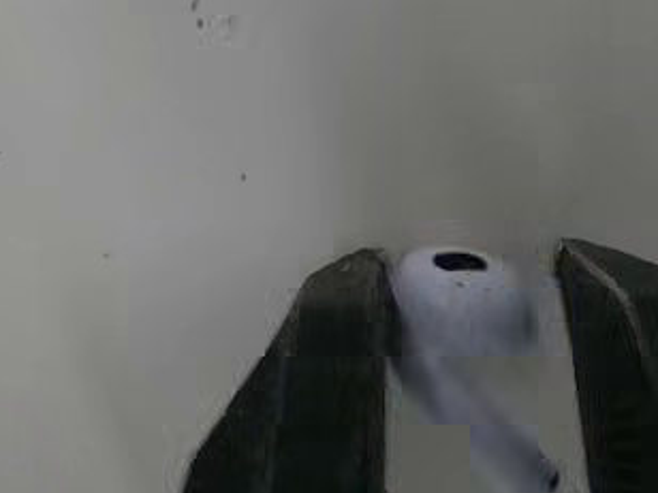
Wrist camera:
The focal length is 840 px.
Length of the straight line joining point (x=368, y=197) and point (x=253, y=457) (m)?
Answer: 0.040 metres
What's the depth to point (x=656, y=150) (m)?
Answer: 0.097 metres
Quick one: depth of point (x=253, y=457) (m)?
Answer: 0.069 metres
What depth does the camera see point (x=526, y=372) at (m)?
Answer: 0.099 metres
